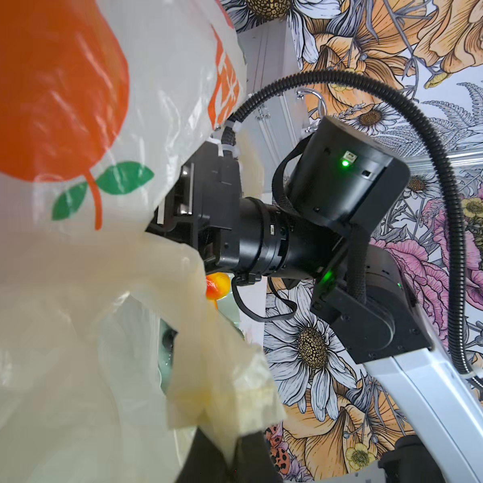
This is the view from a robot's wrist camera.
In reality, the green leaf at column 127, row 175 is 1.2 centimeters wide.
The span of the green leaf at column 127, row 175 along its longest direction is 1.7 centimeters.
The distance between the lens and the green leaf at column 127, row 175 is 10.0 centimeters.
